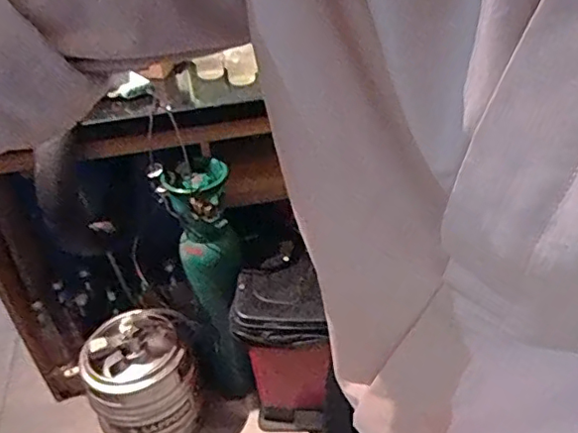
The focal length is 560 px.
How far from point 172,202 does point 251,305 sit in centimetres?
25.7

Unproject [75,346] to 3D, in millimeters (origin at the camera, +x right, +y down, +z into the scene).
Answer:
(-518, 318, 1423)

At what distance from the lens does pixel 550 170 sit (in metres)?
0.17

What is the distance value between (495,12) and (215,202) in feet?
3.33

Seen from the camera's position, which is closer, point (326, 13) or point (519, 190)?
point (519, 190)

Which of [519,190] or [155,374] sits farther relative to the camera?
[155,374]

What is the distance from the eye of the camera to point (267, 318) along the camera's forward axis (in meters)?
1.11

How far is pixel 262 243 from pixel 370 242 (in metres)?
1.06

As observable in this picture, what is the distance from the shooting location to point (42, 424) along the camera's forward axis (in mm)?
1423

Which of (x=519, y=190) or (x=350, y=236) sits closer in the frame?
(x=519, y=190)

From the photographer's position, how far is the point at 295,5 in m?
0.21

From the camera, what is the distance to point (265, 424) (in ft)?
4.55

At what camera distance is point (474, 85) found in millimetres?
183

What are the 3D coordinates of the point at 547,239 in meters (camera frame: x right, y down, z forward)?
(0.085, 0.007, 0.178)

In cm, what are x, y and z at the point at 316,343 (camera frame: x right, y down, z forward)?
(5.5, 25.0, 110.7)

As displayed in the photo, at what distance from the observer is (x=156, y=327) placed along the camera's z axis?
1.29 m

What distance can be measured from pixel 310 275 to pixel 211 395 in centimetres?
46.8

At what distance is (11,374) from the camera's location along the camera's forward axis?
1603 millimetres

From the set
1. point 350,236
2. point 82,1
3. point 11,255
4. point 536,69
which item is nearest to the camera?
point 536,69

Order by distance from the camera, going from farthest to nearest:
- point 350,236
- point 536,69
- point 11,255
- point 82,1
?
1. point 11,255
2. point 350,236
3. point 82,1
4. point 536,69

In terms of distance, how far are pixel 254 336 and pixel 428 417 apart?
842 mm

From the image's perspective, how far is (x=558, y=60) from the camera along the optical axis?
0.531ft

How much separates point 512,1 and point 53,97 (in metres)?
0.18
